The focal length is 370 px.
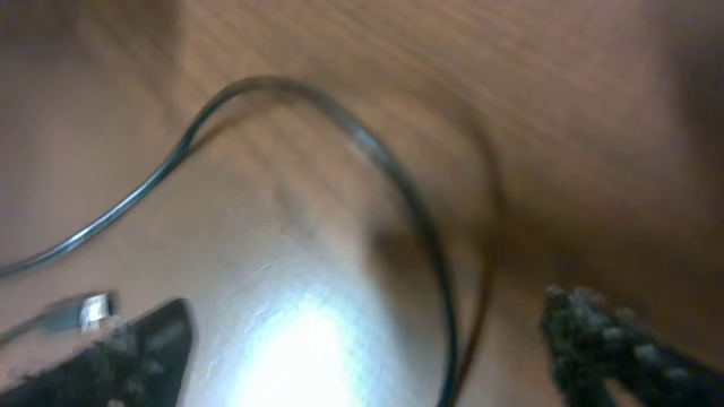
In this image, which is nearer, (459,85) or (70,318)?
(459,85)

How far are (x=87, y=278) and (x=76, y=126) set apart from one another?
88mm

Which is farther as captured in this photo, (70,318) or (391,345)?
(70,318)

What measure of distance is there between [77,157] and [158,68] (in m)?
0.069

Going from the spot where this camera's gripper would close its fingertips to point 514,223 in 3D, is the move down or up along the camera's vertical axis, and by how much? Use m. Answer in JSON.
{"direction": "up", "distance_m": 0.027}

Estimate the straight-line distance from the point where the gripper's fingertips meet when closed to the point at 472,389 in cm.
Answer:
6.7

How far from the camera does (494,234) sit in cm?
13.9

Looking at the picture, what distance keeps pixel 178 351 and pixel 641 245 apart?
0.149 m

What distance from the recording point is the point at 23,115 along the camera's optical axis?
0.726 feet

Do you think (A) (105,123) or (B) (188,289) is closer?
(B) (188,289)

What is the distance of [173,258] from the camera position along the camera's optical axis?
177 millimetres

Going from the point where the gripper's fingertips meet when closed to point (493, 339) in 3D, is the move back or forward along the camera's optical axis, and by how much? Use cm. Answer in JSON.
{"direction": "forward", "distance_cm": 4.0}

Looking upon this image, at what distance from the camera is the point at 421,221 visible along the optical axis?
0.148 metres

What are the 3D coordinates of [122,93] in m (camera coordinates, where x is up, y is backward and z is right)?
(0.060, -0.201, -0.131)

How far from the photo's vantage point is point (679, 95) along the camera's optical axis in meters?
0.129

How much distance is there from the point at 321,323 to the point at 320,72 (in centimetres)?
11.2

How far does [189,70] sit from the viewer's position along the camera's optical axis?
0.191m

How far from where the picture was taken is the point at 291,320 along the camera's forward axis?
0.157 metres

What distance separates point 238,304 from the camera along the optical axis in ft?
0.540

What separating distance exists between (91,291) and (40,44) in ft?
0.524

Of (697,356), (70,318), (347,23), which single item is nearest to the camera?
(697,356)

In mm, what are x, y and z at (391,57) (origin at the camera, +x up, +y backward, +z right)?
(64, -161, 15)

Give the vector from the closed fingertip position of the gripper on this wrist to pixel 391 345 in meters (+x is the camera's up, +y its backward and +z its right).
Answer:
(-0.022, -0.049, 0.013)

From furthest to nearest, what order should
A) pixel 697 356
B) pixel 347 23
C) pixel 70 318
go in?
pixel 70 318 → pixel 347 23 → pixel 697 356

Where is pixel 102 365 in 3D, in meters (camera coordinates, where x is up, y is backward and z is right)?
(-0.031, -0.068, -0.048)

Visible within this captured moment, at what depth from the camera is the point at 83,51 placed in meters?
0.214

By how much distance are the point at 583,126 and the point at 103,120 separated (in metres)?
0.236
